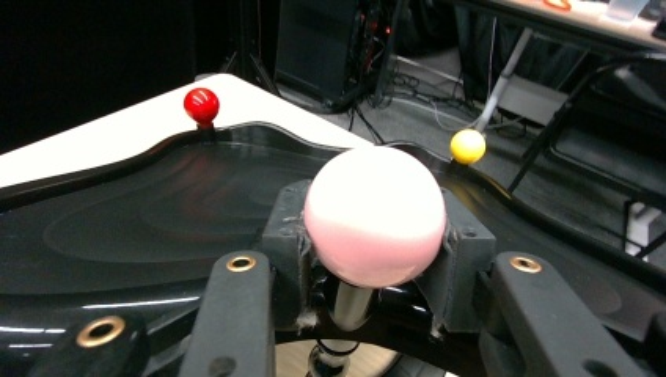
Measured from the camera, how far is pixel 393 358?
0.294 m

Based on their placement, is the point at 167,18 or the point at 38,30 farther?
the point at 167,18

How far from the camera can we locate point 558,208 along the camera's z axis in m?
1.482

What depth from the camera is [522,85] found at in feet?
4.797

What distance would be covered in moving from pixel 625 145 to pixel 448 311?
1295mm

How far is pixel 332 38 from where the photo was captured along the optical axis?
155.0cm

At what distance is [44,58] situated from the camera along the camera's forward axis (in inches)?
36.51

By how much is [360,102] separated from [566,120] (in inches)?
40.86

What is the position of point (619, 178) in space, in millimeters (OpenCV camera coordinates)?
(841, -28, 992)

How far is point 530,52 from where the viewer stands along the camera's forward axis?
5.732 ft

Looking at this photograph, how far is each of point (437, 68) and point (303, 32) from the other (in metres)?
0.949

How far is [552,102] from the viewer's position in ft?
4.677

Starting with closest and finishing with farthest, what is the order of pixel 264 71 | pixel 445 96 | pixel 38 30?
pixel 38 30, pixel 264 71, pixel 445 96

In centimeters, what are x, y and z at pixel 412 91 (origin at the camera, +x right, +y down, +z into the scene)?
(49.1, -59.2, 210.0)

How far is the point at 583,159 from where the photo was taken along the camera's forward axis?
1.031 meters

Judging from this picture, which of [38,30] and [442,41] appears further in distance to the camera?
[442,41]

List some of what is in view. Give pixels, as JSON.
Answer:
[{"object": "pink ball", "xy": [374, 214]}]

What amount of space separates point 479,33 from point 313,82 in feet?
2.971
